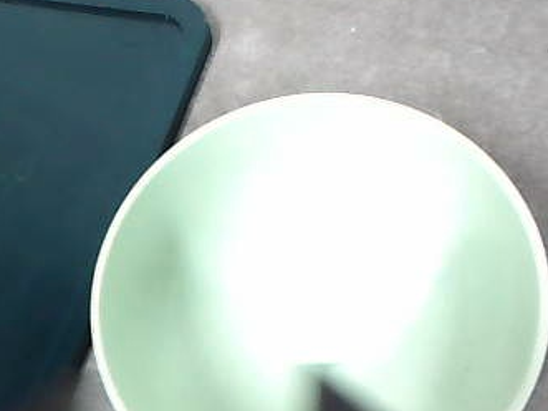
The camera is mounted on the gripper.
| bowl (x, y) | x=320, y=295 |
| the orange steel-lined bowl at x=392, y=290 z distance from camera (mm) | not found |
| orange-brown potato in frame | no |
